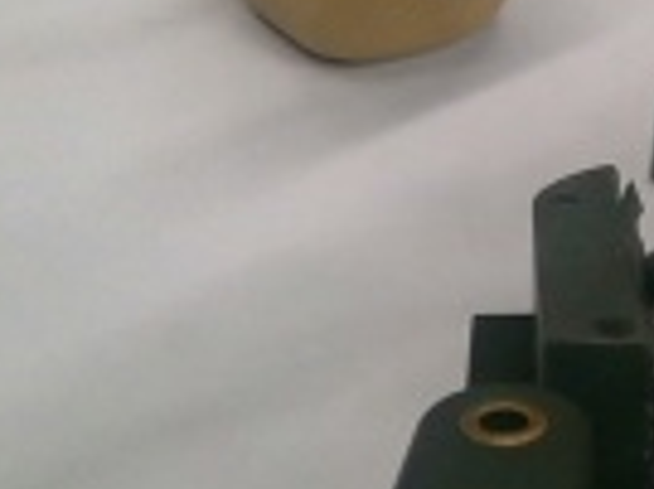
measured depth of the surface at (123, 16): 29 cm
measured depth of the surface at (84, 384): 22 cm
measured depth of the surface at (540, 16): 33 cm
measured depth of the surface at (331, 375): 23 cm
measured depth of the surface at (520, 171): 28 cm
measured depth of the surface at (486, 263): 26 cm
